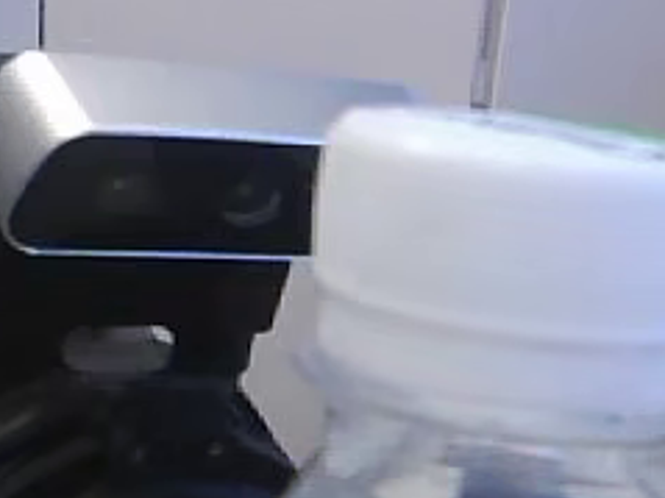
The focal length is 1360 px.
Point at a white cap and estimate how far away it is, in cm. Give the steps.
Location: (532, 262)
Endpoints: (513, 404), (541, 122)
Size in the image = √((541 - 513)² + (404 - 122)²) = 283 px
Actual size ≈ 2.0 cm
Distance = focal length · actual size / size in the image = 1360 · 2.0 / 283 = 9.6 cm
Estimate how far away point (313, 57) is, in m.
1.200
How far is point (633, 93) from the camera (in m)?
1.289
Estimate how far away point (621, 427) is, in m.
0.096
